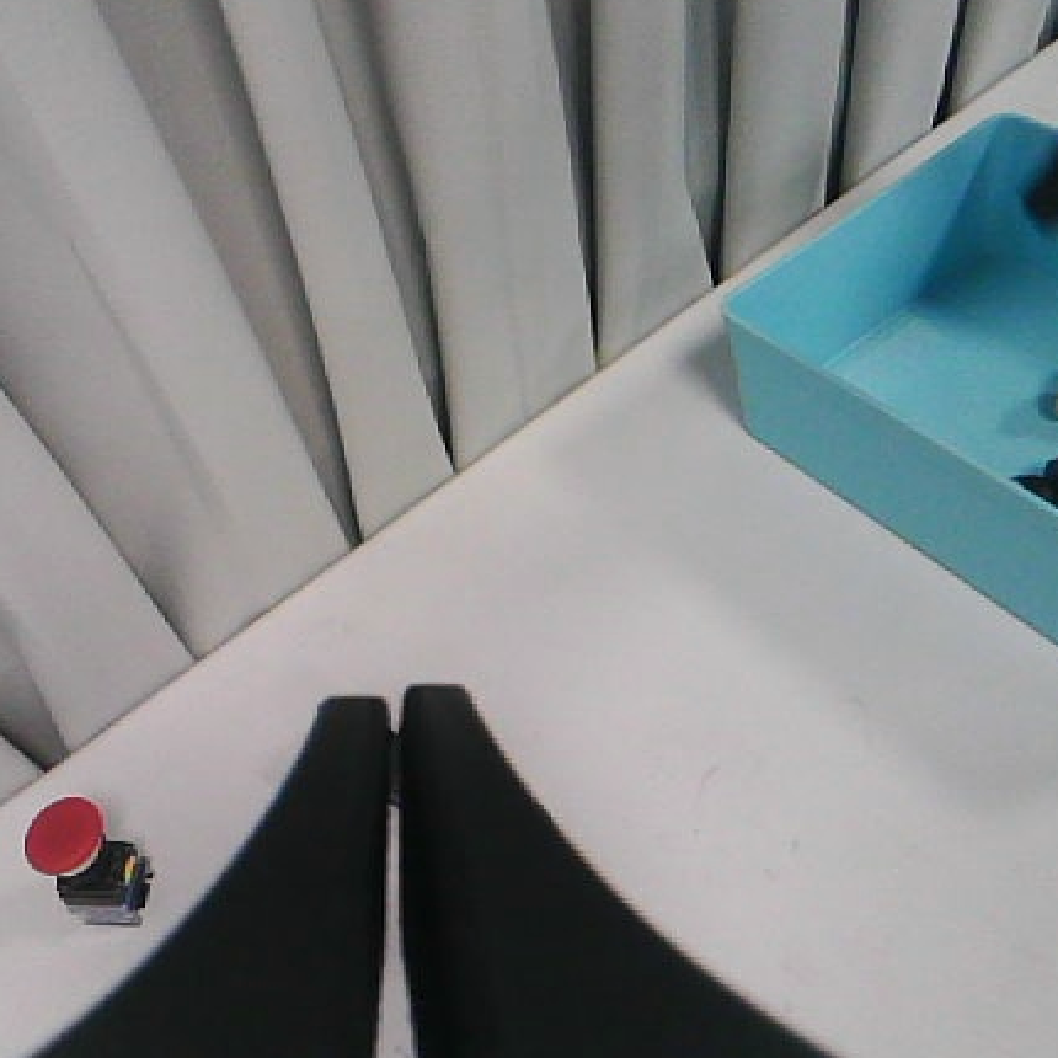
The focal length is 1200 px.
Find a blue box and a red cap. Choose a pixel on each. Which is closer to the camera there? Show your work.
Blue box: at (904, 353), depth: about 75.2 cm
Red cap: at (67, 832), depth: about 57.5 cm
Comparison: 57.5 < 75.2
Closer: red cap
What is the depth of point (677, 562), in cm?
69.5
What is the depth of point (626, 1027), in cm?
6.5
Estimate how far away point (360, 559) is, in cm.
74.6
